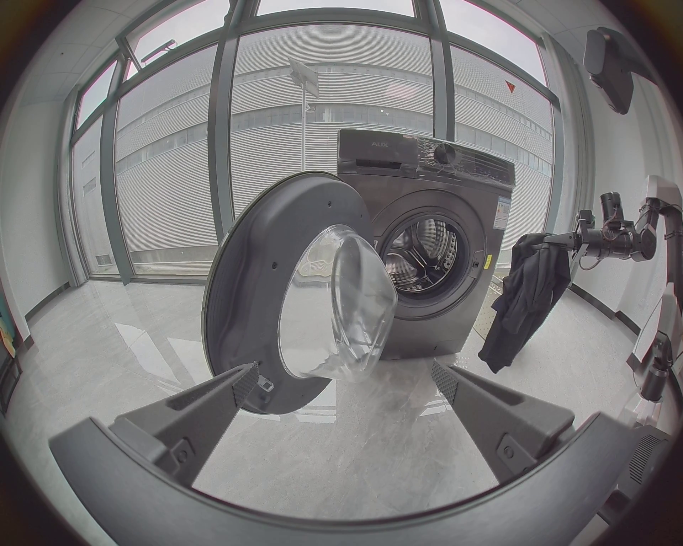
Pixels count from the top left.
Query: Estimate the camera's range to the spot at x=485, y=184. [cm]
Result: 44.1 cm
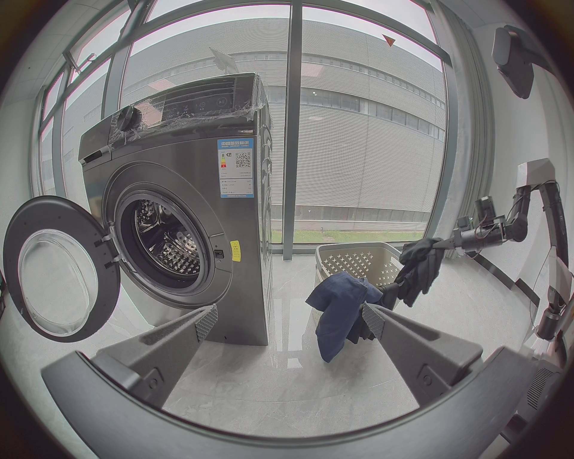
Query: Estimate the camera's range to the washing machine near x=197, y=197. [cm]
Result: 28.8 cm
